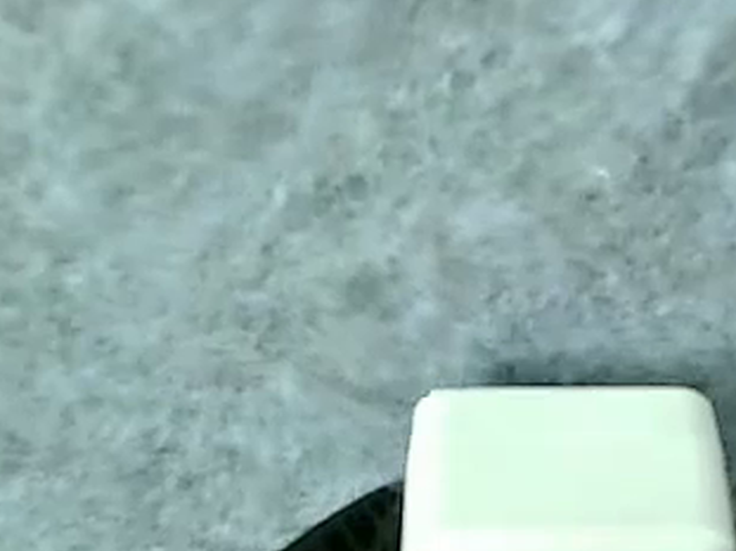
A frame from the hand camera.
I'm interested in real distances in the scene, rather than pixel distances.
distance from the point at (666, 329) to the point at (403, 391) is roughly 1.1 in
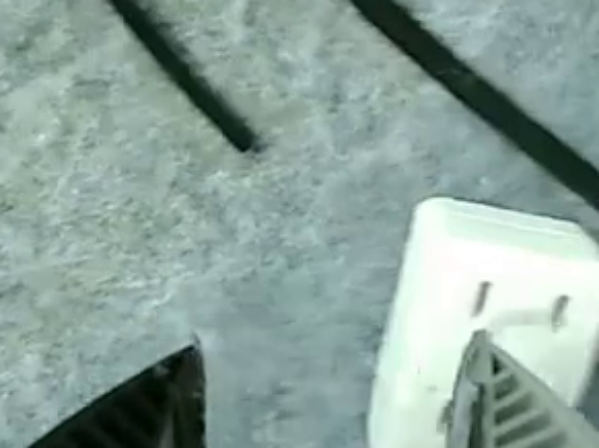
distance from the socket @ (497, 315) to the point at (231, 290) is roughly 1.9 in
